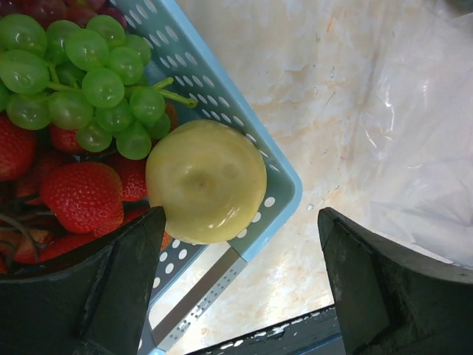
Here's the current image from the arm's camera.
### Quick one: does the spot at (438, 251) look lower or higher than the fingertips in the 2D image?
Lower

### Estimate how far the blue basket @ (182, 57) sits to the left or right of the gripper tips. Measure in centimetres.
Left by 3 cm

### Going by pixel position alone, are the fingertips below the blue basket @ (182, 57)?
Yes

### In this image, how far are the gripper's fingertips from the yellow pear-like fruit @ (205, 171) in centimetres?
3 cm

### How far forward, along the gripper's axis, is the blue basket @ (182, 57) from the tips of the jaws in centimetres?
7 cm

